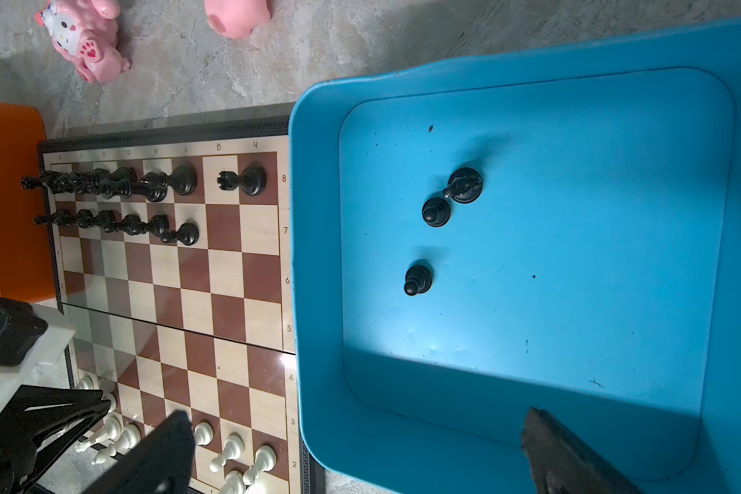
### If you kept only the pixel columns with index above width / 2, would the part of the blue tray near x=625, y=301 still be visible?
yes

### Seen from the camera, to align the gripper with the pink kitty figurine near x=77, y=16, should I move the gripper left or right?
left

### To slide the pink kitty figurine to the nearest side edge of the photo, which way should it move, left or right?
left

